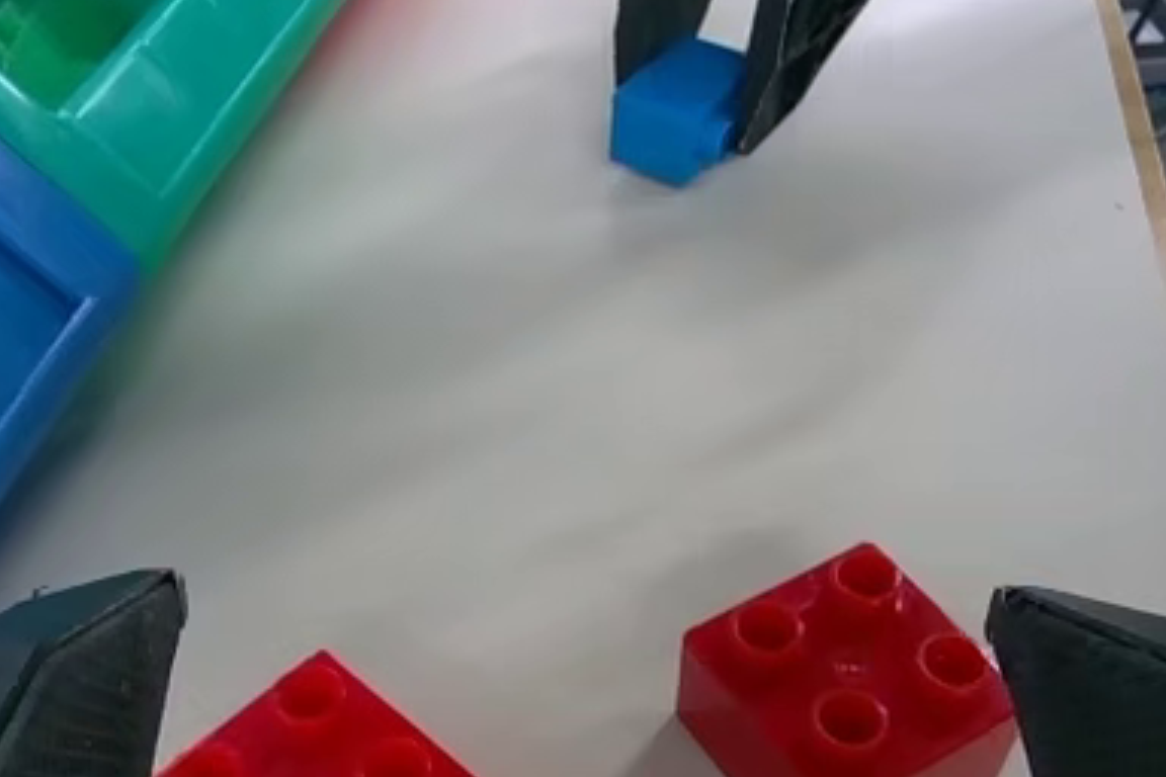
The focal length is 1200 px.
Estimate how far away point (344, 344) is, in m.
0.238
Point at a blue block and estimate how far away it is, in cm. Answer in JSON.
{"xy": [675, 113], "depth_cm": 25.0}
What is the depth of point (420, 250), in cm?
25.7
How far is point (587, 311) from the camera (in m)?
0.237
